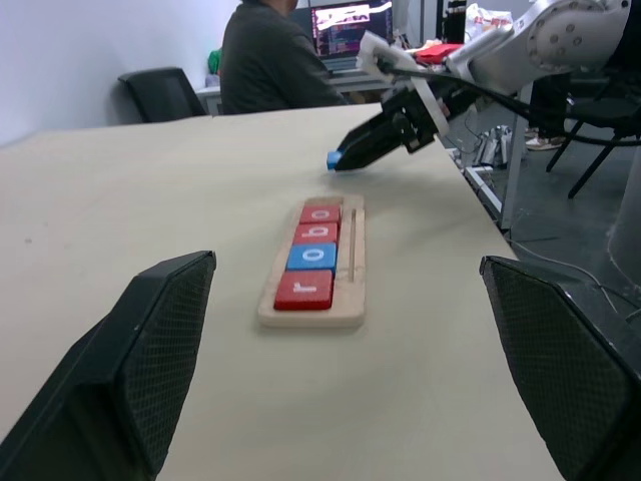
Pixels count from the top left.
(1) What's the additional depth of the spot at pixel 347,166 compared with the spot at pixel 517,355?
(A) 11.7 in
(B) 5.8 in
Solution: A
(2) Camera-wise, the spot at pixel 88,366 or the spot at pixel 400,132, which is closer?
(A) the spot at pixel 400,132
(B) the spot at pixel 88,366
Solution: B
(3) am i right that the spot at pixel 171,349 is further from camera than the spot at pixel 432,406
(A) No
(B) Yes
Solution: A
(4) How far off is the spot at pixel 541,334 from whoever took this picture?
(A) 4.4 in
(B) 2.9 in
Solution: B
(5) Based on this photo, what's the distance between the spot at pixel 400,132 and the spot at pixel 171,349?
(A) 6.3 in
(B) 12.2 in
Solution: B
